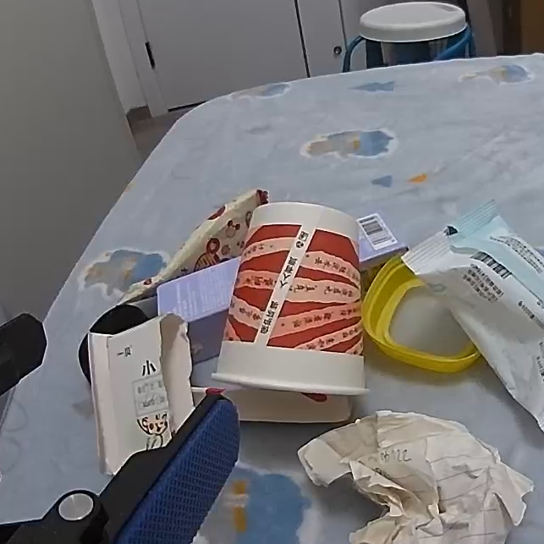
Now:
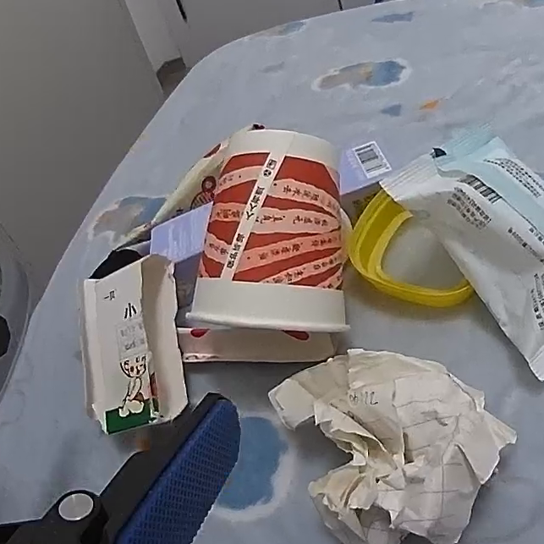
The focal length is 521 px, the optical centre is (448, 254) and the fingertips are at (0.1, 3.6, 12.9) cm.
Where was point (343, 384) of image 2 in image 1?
[372, 443]
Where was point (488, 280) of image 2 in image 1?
[496, 348]
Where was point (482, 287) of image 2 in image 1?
[490, 354]
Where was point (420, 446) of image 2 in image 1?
[452, 496]
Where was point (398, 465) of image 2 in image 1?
[433, 514]
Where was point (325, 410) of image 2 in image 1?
[358, 467]
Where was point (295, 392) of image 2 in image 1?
[323, 451]
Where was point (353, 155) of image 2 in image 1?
[359, 226]
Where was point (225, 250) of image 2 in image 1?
[258, 316]
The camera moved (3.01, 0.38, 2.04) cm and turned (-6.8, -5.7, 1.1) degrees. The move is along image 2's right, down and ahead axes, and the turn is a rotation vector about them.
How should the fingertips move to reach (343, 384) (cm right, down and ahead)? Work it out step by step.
Same point in image 1: (372, 443)
Lens distortion: noticeable, but triangulation still works here
Without the rotation = (372, 443) rotated by (6.8, 5.7, -1.1) degrees = (429, 375)
Shift in x = 429 - 343 = 86 px
Pixels from centre = 429 - 448 = -19 px
Depth = (focal length × move right - pixels from centre × move ahead) / shift = (521 × 3.01 - (-19) × 2.04) / 86 = (1568.21 - (-38.76)) / 86 = 1606.97 / 86 = 18.7 cm
Right of the camera ≈ -3.9 cm
Down from the camera ≈ 4.9 cm
From the fingertips = (right, down, depth) - fingertips = (-3.9, 4.9, 18.7) - (0.1, 3.6, 12.9) = (-4.0, 1.3, 5.8) cm
Is that point where the fingertips would close? no
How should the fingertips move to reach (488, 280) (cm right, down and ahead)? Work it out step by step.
Same point in image 1: (496, 348)
Lens distortion: small
Without the rotation = (496, 348) rotated by (6.8, 5.7, -1.1) degrees = (549, 285)
Shift in x = 549 - 488 = 61 px
Pixels from centre = 549 - 448 = 101 px
Depth = (focal length × move right - pixels from centre × move ahead) / shift = (521 × 3.01 - 101 × 2.04) / 61 = (1568.21 - 206.04) / 61 = 1362.17 / 61 = 22.3 cm
Right of the camera = (x - centre x) × depth / focal length = (488 - 448) × 22.3 / 521 = 1.7 cm
Down from the camera = (y - centre y) × depth / focal length = (280 - 254) × 22.3 / 521 = 1.1 cm
From the fingertips = (right, down, depth) - fingertips = (1.7, 1.1, 22.3) - (0.1, 3.6, 12.9) = (1.6, -2.5, 9.4) cm
Is that point where the fingertips would close? no
